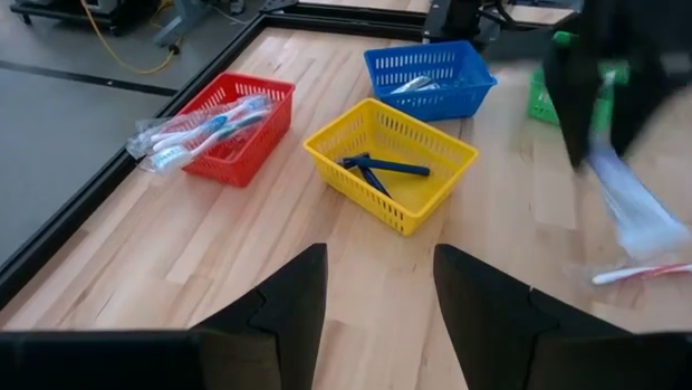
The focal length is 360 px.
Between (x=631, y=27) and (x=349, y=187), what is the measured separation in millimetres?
254

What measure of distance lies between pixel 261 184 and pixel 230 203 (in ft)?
0.14

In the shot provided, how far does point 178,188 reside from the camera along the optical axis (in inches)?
16.99

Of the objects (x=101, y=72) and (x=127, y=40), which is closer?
(x=101, y=72)

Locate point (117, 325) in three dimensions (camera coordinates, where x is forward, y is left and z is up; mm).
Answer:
(323, 206, -118)

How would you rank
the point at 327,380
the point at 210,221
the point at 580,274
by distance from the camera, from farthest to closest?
the point at 210,221
the point at 580,274
the point at 327,380

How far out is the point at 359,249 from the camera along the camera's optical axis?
1.193ft

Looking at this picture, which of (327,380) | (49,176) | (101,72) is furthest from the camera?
(101,72)

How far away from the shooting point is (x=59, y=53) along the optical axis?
2443 millimetres

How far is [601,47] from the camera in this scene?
0.757 feet

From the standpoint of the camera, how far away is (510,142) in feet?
1.50

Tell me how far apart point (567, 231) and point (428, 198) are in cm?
14.5

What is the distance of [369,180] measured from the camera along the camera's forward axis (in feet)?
1.32

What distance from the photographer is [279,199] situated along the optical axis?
0.41m

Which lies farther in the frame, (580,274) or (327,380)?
(580,274)

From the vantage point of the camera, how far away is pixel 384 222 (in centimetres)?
38.4

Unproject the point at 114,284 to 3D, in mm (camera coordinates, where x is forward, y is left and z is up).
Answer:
(351, 226, -87)

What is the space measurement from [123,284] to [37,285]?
0.284ft

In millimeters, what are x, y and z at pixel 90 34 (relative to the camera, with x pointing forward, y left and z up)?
(2604, 1831, 1154)

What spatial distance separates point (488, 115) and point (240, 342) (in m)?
0.51

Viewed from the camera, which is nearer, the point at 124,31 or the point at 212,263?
the point at 212,263

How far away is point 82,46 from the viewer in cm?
248.9

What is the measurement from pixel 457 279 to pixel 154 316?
1.070 ft
